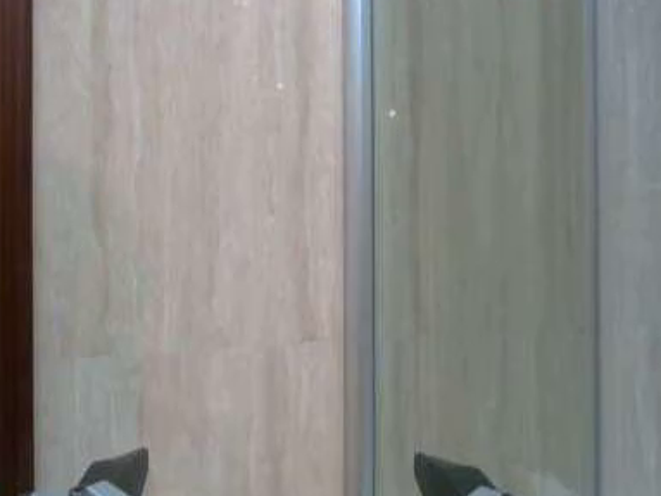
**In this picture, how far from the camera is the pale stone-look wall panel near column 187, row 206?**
About 77.9 centimetres.

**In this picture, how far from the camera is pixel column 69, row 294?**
About 67.3 centimetres.

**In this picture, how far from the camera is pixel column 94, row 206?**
About 69.7 centimetres.

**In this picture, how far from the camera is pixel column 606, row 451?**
About 66.5 centimetres.

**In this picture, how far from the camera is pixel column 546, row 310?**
About 72.5 centimetres.

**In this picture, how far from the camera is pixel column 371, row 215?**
About 93.9 centimetres.

